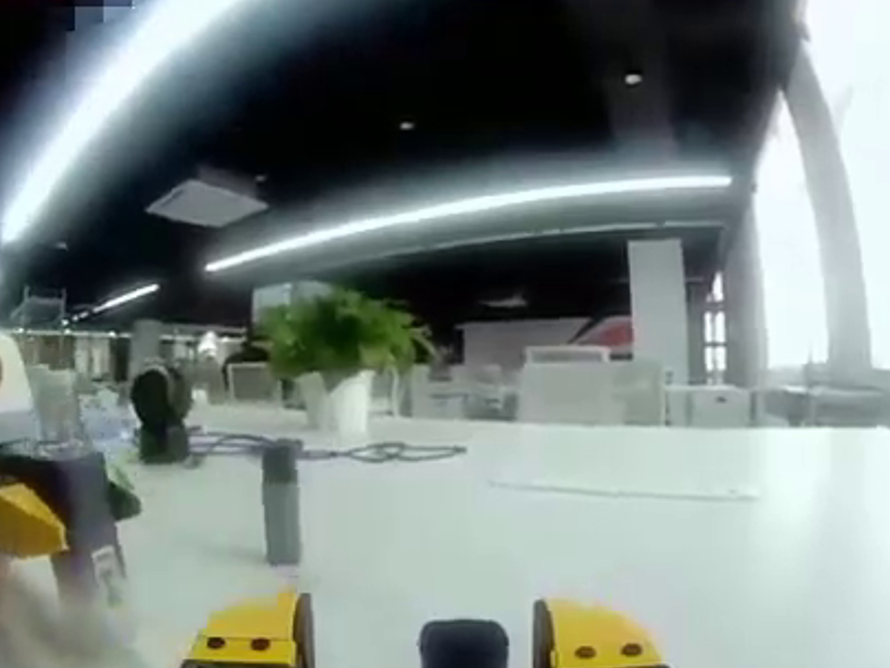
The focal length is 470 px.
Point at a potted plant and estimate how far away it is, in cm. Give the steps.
Location: (327, 342)
Edges: (300, 389), (376, 300)
Size in pixels = √((376 − 300)² + (389 − 300)²) = 117 px
Physical size ≈ 25.4 cm
Depth = focal length × physical size ÷ size in pixels = 470 × 25.4 ÷ 117 = 102.0 cm
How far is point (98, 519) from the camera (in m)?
0.14
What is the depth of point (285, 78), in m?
2.45
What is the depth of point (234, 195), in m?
3.78
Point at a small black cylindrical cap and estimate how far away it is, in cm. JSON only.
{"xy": [459, 651], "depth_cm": 13.2}
